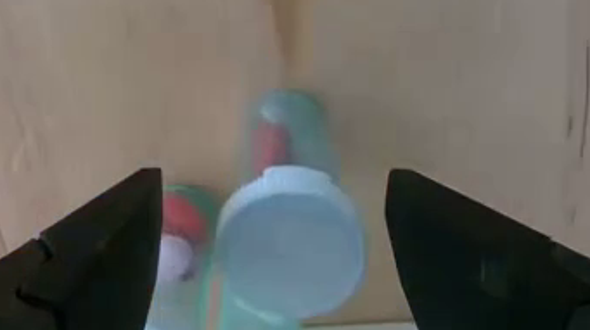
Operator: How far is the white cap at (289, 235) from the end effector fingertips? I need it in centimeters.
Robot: About 0.9 cm
